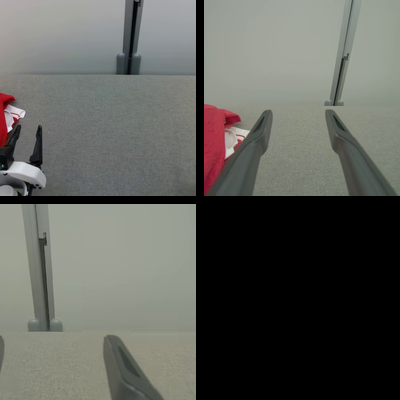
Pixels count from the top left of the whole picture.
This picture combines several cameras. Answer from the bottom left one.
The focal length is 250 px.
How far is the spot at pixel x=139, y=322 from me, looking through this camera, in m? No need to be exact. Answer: Somewhere near 0.79 m.
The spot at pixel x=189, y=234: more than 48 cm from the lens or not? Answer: Yes
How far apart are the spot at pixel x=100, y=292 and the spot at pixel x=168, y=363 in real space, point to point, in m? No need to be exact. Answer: approx 0.41 m
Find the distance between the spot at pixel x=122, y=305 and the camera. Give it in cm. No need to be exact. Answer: Its depth is about 76 cm.
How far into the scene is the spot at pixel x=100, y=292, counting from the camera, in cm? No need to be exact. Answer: 75 cm or so.
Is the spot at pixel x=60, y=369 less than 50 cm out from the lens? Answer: Yes
